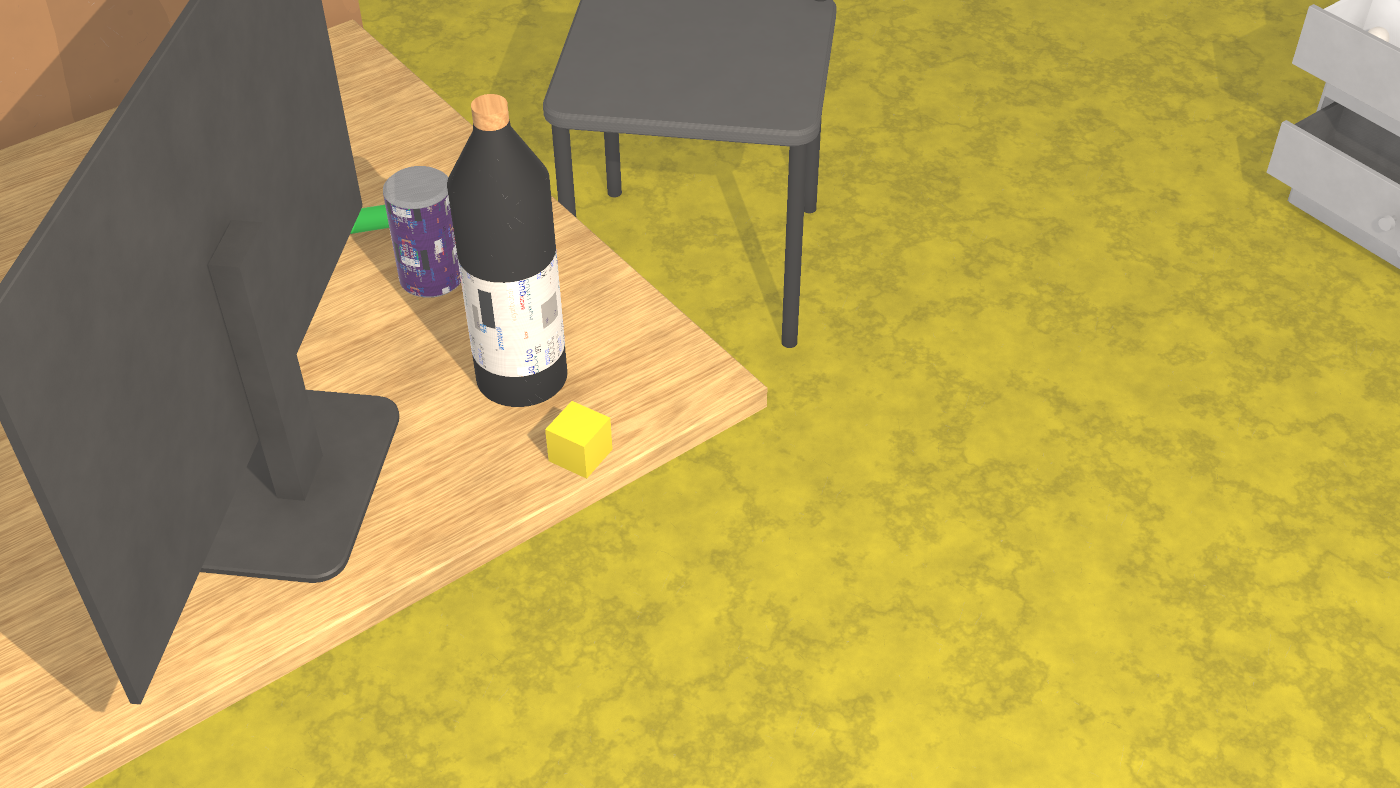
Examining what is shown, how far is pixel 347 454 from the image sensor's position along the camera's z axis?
143.3cm

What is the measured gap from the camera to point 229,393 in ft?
4.175

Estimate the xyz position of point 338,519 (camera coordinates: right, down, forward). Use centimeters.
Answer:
(-31.6, 11.0, 137.8)

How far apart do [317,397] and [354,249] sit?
229mm

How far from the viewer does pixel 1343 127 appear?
9.626 ft

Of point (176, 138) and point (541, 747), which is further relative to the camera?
point (541, 747)

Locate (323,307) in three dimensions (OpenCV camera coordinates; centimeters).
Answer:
(-38.0, -8.7, 159.0)

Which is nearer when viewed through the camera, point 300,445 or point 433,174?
point 300,445

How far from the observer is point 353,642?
232.0cm

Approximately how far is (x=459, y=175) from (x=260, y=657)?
0.431m

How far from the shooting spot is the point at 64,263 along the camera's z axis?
0.991 m

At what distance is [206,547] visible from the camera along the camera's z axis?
4.108 ft

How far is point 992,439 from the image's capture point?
2601mm

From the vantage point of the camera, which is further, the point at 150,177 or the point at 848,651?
the point at 848,651

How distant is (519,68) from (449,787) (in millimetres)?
1747

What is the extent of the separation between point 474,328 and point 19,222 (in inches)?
23.40

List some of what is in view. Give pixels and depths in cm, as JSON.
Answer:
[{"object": "cube", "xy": [579, 439], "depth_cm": 140.0}, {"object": "bottle", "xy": [507, 261], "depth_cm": 136.2}]

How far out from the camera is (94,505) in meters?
1.058
